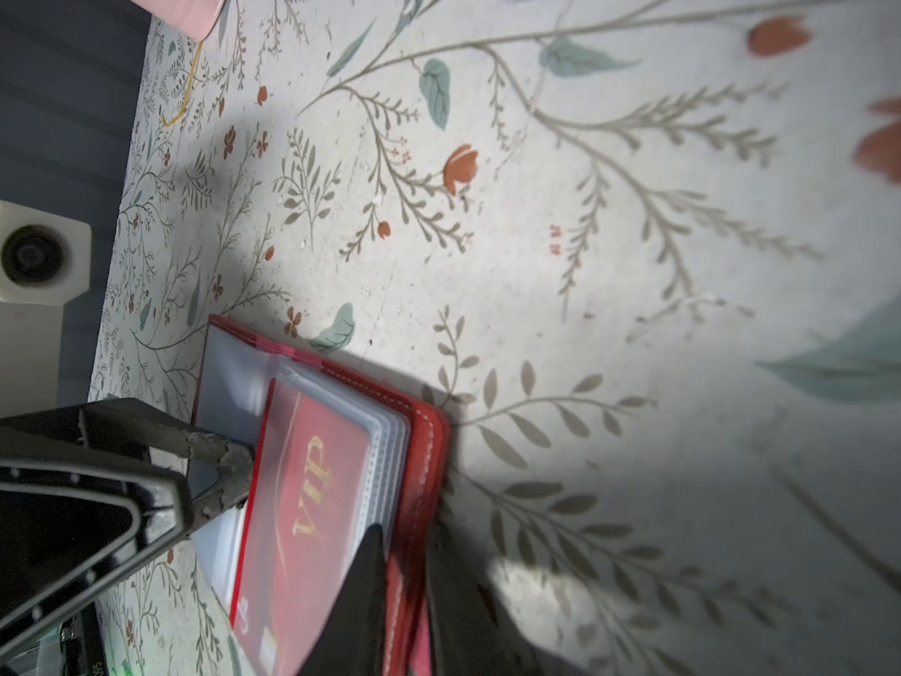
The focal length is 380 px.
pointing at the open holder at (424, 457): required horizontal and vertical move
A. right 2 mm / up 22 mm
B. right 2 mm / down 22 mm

A

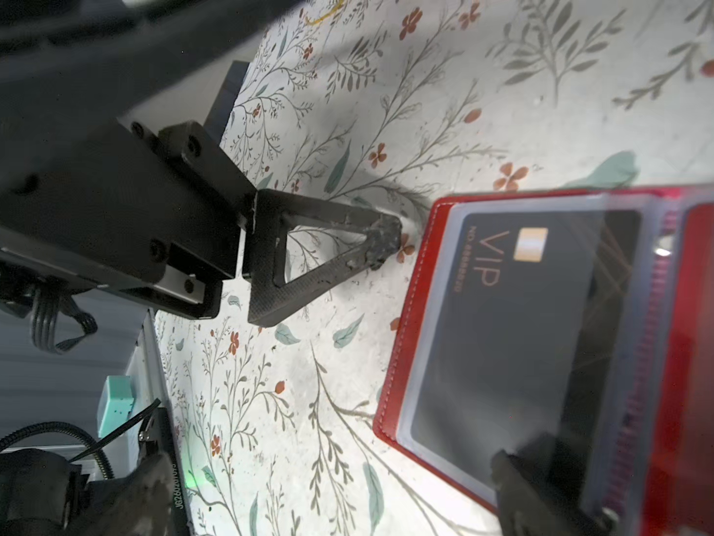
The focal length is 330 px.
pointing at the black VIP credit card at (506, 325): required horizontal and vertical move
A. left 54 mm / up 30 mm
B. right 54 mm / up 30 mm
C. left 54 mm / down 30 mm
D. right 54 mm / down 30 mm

B

